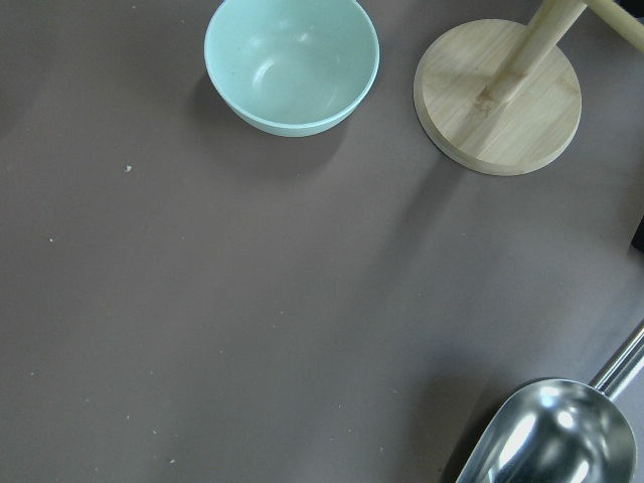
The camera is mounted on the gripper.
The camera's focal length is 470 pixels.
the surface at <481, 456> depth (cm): 32
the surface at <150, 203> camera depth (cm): 38
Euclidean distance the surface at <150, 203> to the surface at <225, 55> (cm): 13
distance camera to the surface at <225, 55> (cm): 37
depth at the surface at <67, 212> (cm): 37
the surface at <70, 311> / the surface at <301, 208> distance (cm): 19
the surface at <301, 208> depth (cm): 38
